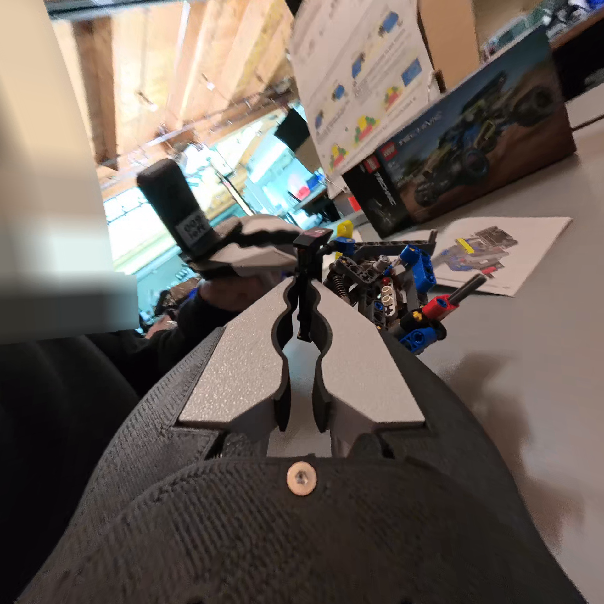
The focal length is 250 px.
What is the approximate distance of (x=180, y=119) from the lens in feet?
15.446

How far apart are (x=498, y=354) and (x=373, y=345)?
0.140 metres

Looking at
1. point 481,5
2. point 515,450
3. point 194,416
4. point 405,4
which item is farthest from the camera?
point 481,5

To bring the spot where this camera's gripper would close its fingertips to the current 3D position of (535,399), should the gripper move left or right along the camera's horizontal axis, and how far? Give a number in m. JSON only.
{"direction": "right", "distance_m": 0.129}

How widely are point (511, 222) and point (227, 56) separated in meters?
6.423

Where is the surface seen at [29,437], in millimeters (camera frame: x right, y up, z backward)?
(-226, -112, -210)

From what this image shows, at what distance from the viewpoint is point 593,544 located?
0.094m

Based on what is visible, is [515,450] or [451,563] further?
[515,450]

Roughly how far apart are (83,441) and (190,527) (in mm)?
285

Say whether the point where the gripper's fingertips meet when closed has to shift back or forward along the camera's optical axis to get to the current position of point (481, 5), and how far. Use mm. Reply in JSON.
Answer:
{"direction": "forward", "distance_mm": 948}

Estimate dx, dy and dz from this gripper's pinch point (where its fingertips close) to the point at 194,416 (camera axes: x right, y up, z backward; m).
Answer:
(-0.027, -0.044, 0.088)

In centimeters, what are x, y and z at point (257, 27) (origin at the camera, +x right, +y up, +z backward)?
(-71.0, 441.0, -407.1)

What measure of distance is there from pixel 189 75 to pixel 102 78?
1290 mm

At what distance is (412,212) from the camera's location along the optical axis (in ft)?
1.360

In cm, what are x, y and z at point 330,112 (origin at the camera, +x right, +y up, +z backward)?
(6.3, 42.3, -56.6)

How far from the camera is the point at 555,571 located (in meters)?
0.042

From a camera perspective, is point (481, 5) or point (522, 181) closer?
point (522, 181)

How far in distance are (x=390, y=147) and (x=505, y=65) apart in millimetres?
136

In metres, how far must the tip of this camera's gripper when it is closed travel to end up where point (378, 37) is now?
0.550

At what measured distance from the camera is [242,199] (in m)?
4.944

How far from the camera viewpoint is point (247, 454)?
0.056 metres

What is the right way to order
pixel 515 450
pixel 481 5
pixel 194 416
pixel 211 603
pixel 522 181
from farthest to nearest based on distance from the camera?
pixel 481 5 → pixel 522 181 → pixel 515 450 → pixel 194 416 → pixel 211 603

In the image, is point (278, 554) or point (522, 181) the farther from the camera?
point (522, 181)

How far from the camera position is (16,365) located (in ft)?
0.776

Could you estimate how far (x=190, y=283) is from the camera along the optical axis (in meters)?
1.867

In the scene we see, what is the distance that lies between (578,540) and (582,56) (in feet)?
6.211

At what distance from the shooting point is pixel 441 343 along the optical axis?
209 mm
